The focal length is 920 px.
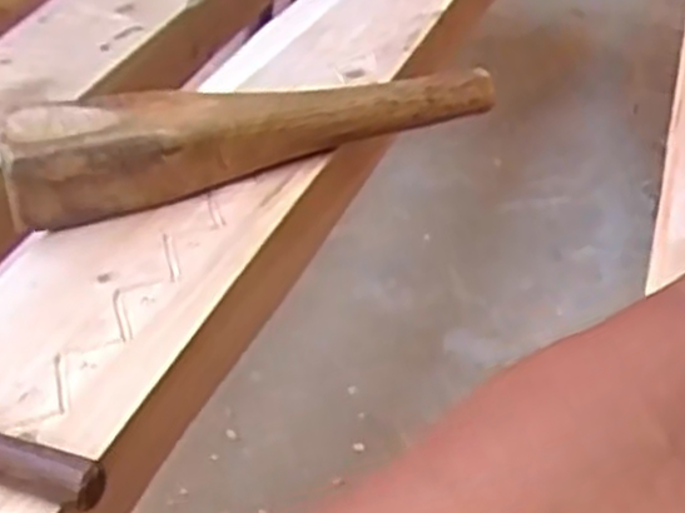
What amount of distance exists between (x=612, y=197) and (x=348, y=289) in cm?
62.0

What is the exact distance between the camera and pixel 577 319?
4.442 feet

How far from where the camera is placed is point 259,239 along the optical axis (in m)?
0.46

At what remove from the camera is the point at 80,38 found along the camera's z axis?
665 mm

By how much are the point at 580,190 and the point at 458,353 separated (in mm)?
597

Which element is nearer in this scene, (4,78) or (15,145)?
(15,145)

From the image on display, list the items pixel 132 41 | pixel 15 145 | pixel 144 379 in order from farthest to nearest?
pixel 132 41
pixel 15 145
pixel 144 379

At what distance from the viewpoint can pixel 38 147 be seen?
430mm

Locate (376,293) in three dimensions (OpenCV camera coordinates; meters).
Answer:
(0.050, 0.055, 1.377)

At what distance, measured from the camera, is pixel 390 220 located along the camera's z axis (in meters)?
1.58

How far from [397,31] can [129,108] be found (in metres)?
0.28

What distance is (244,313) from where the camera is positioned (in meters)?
0.45

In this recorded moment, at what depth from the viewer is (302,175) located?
0.51 m

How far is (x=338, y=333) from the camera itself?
1.30 meters

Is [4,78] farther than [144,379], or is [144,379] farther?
[4,78]

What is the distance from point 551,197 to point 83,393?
1.42 meters

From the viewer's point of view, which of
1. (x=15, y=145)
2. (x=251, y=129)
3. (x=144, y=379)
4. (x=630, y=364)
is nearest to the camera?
(x=630, y=364)

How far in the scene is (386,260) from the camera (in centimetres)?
152.9

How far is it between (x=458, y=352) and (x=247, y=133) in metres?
0.86

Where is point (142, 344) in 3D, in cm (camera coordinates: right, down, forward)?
(-8.7, 3.8, 39.3)

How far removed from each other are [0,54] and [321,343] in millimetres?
726

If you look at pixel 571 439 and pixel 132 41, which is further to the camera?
pixel 132 41

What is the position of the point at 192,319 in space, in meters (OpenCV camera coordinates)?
(-0.067, 0.028, 0.404)
